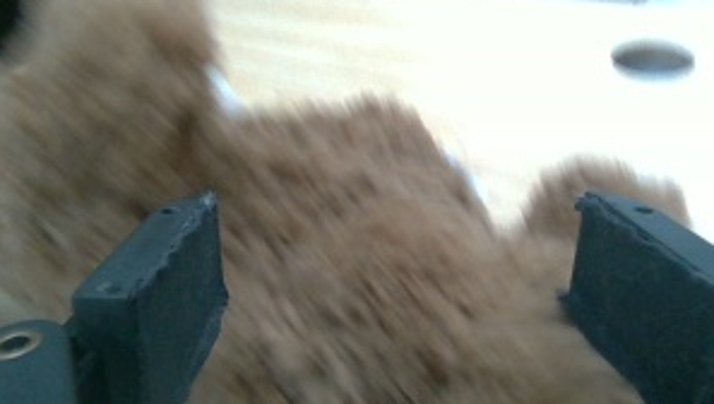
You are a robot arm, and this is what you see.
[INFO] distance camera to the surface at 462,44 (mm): 399
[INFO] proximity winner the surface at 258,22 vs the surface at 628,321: surface at 628,321
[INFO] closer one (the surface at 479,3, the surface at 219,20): surface at 479,3
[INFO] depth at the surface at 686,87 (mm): 318
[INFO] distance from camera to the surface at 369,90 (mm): 373
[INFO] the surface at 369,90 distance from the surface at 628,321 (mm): 305
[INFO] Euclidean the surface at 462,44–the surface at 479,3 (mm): 72
